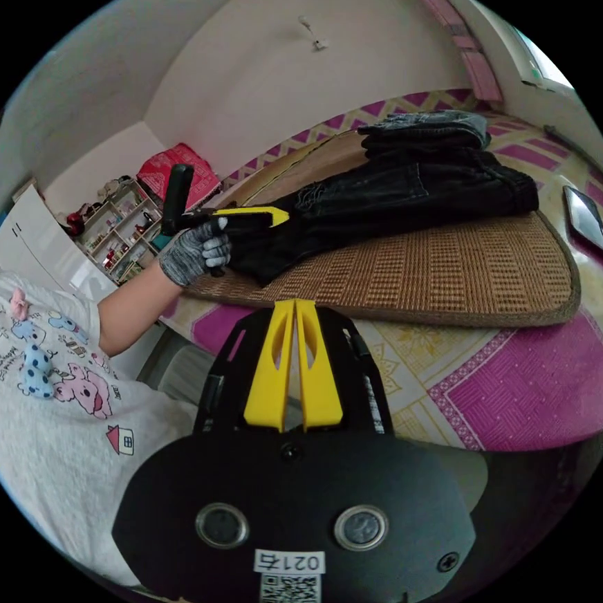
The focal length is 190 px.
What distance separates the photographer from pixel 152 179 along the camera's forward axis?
242.9cm

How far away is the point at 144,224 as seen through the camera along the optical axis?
2.764 meters

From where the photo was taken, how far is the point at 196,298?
723 mm

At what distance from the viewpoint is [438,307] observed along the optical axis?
0.886 feet

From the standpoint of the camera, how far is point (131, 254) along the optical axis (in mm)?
2677
